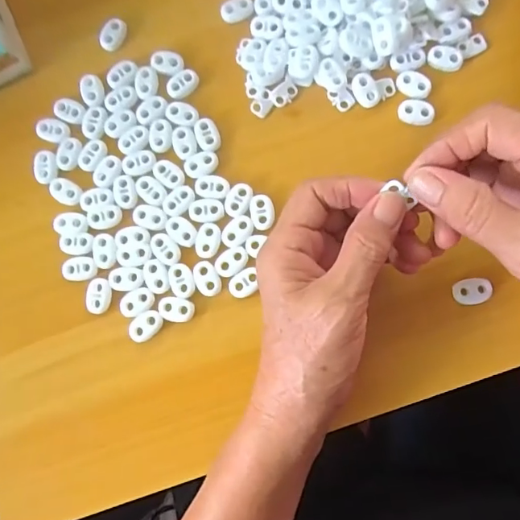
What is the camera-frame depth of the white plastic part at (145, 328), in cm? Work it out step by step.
Edges: (130, 338), (160, 315)
Physical span across the view ≈ 2.4 cm
Span in the image = √((160 − 130)² + (338 − 315)²) = 38 px
Focal length ≈ 480 px
Depth = focal length × physical span ÷ span in the image = 480 × 2.4 ÷ 38 = 30.3 cm
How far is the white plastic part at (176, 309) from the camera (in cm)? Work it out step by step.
Edges: (157, 309), (195, 309)
Physical span across the view ≈ 2.3 cm
Span in the image = 195 − 157 = 38 px
Depth = focal length × physical span ÷ span in the image = 480 × 2.3 ÷ 38 = 29.1 cm
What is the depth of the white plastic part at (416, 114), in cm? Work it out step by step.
Edges: (397, 112), (434, 112)
Physical span across the view ≈ 2.4 cm
Span in the image = 434 − 397 = 37 px
Depth = focal length × physical span ÷ span in the image = 480 × 2.4 ÷ 37 = 31.1 cm
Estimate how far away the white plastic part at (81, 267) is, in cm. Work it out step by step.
Edges: (61, 269), (97, 269)
Physical span across the view ≈ 2.3 cm
Span in the image = 97 − 61 = 36 px
Depth = focal length × physical span ÷ span in the image = 480 × 2.3 ÷ 36 = 30.7 cm
